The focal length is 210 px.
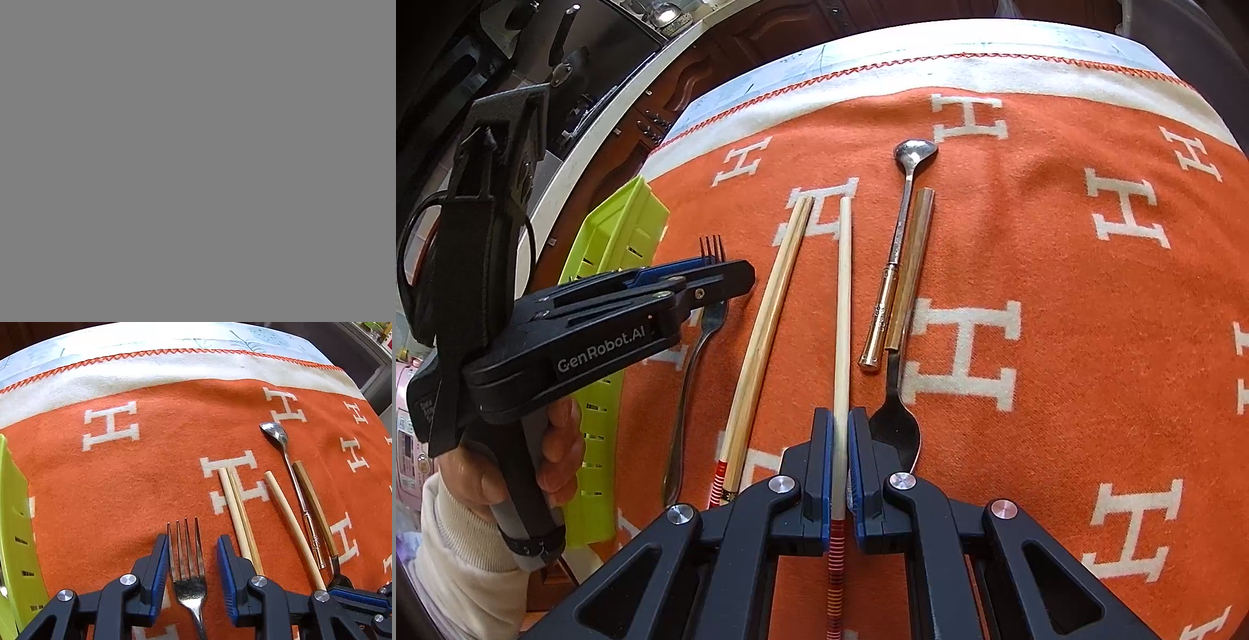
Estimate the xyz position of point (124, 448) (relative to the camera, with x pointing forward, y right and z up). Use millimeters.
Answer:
(150, -53, 24)

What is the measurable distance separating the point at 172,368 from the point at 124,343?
0.328ft

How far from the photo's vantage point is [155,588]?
7.5 centimetres

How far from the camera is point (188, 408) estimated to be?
0.18 metres

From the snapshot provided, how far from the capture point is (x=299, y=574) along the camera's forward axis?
0.13m

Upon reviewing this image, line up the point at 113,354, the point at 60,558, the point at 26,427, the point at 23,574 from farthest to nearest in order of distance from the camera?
the point at 113,354, the point at 26,427, the point at 60,558, the point at 23,574

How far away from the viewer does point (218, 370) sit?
0.21 meters

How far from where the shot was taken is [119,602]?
0.06 meters

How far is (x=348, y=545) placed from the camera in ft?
0.48

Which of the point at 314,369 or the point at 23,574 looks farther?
the point at 314,369

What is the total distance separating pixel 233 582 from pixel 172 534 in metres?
0.06

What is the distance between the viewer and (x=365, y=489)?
7.12 inches

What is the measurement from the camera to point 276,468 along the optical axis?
6.54 inches

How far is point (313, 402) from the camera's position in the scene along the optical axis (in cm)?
22.5

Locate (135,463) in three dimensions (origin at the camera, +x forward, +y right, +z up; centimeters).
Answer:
(14.6, -4.3, 1.3)

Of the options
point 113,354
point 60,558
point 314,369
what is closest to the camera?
point 60,558

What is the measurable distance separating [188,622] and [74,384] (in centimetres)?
23.2

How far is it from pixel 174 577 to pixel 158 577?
38 millimetres

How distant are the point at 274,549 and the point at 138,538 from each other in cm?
9.3

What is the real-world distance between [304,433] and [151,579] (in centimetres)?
19.7

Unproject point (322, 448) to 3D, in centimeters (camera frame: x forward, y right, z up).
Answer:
(18.9, 13.2, 3.5)

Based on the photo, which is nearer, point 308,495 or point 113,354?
point 308,495

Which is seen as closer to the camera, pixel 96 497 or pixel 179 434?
pixel 96 497
